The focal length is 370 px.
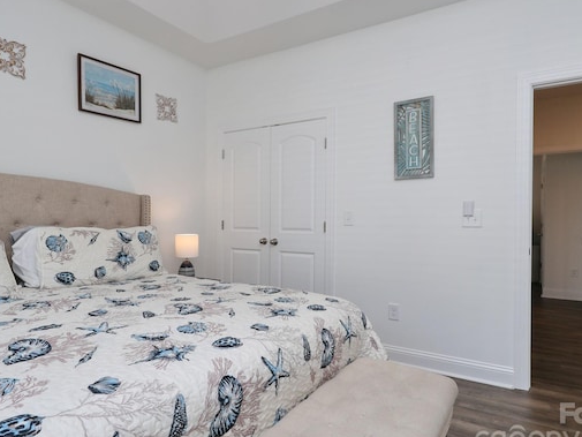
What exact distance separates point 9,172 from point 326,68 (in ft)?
7.97

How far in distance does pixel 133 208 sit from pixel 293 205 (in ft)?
4.39

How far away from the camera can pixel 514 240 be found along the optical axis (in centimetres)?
237

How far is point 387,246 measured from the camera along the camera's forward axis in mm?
2863

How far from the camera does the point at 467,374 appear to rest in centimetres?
253

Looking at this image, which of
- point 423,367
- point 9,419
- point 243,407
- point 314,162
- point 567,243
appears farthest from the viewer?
point 567,243

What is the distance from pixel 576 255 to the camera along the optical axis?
191 inches

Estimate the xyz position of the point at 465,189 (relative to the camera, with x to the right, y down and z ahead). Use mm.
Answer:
(1233, -204, 2559)

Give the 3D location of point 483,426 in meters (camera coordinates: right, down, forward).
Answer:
(1.04, 1.12, 1.92)

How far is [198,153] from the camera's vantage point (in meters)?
3.86

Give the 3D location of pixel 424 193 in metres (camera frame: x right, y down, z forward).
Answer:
(1.00, -0.19, 2.72)

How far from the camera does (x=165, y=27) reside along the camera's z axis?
3093mm

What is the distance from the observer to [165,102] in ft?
11.5

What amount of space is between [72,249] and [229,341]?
1.52 m

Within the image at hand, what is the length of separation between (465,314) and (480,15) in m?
2.08

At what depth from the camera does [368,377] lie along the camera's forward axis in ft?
4.73

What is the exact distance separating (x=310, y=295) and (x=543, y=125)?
422 cm

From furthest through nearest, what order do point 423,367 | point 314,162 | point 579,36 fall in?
point 314,162
point 423,367
point 579,36

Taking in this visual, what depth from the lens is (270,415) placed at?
3.91 ft

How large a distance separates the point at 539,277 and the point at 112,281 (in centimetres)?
610

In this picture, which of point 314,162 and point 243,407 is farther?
point 314,162

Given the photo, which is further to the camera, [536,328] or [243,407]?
[536,328]

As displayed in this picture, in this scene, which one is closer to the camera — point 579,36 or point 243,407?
point 243,407
